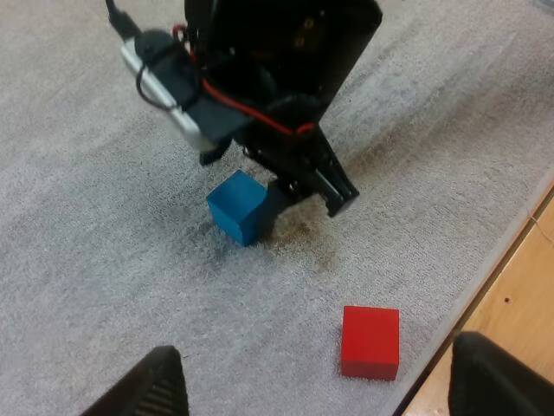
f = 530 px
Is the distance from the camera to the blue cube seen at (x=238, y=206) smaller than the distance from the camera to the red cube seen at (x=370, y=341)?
No
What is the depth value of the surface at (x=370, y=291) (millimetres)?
Depth: 418 millimetres.
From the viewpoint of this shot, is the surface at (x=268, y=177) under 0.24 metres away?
No
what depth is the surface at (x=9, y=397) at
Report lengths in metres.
Depth: 0.396 metres.
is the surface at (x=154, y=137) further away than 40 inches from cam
No
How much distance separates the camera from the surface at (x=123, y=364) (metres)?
Close to 0.403 metres.
